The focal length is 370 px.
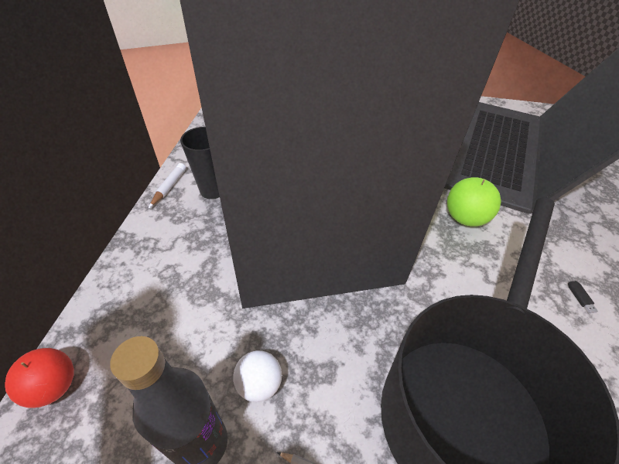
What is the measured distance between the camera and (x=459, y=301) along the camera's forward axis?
16.76 inches

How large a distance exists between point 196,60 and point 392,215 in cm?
26.9

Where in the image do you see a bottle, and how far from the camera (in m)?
(169, 404), 0.280 m

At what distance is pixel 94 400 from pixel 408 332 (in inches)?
14.79

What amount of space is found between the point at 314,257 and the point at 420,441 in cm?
22.8

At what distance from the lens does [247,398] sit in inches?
16.53

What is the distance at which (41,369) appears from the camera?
409 millimetres

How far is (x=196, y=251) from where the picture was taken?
596mm

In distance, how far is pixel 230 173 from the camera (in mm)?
350

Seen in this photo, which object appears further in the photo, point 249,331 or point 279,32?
point 249,331

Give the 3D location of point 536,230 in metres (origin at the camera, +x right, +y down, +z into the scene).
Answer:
(0.283, -0.001, 0.465)

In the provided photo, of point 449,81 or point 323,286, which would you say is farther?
point 323,286

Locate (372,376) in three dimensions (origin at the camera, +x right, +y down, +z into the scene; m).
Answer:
(0.080, 0.183, 0.473)

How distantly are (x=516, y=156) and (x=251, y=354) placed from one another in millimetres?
669

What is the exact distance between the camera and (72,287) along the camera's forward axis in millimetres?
984

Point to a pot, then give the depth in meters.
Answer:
(497,382), 0.469 meters

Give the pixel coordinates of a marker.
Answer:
[168,183]

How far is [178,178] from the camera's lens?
2.300 ft

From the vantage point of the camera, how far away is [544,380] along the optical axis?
1.421 feet

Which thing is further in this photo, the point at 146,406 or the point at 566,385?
the point at 566,385

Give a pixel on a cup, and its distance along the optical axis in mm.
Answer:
(200, 161), 602 mm
